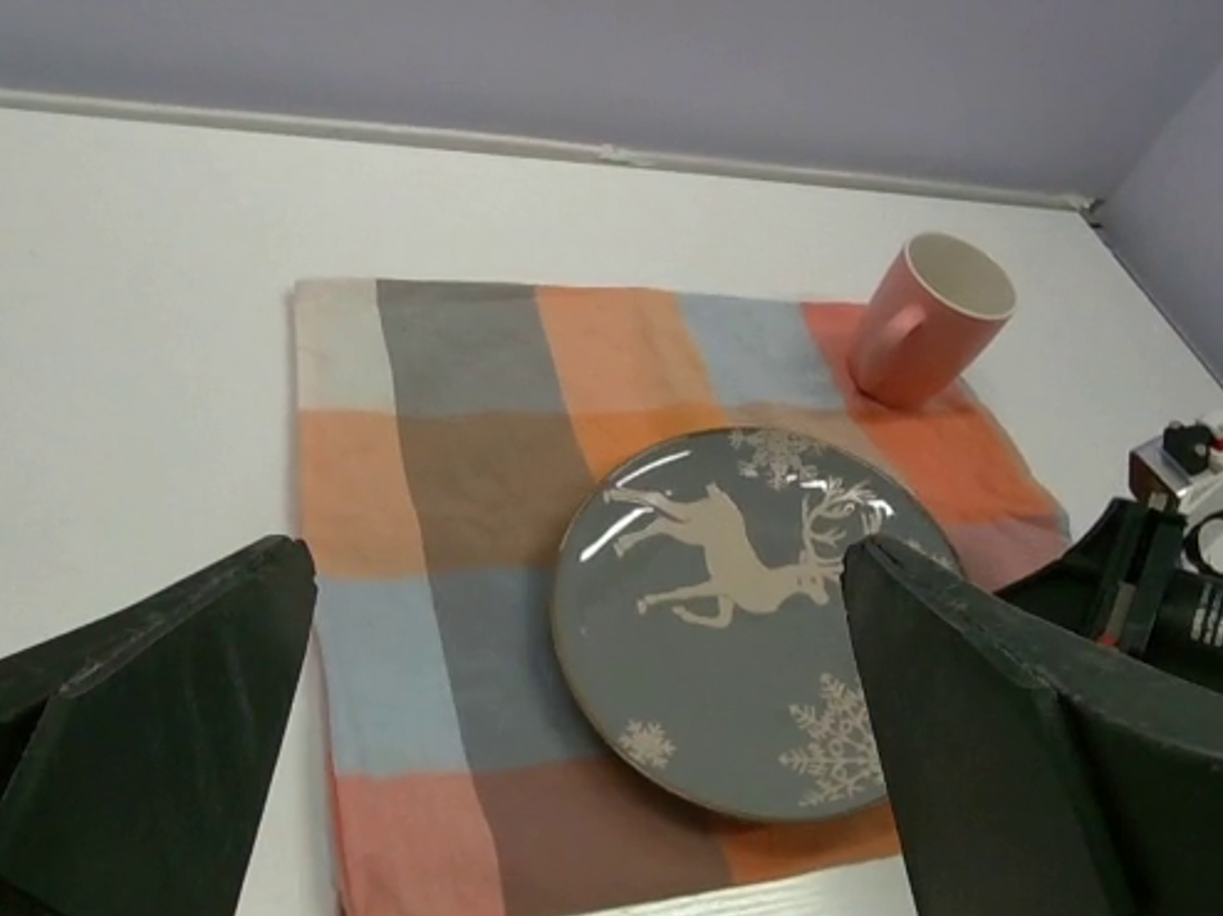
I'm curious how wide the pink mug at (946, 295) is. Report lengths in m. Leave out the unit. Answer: 0.073
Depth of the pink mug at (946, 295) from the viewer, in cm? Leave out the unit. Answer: 63.1
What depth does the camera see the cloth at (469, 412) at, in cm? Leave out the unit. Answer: 54.6
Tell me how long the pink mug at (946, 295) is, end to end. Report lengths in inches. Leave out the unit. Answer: 4.5
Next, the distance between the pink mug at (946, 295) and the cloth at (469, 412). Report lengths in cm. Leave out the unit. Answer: 32.0
